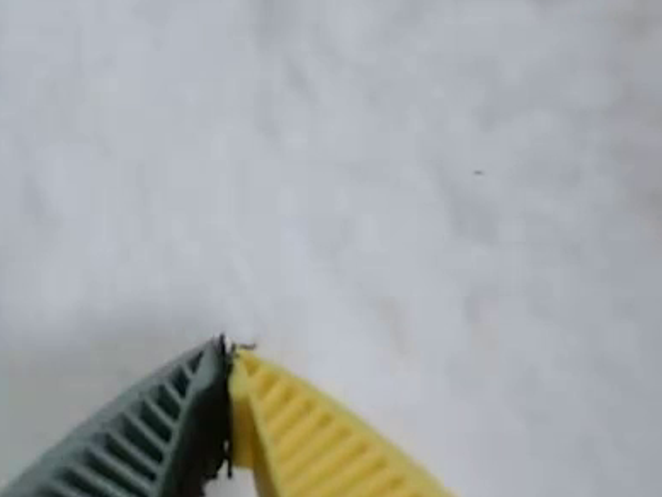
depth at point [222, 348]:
132 mm
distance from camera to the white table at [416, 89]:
144 mm
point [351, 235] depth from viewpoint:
141 mm
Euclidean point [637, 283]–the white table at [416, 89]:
52 mm
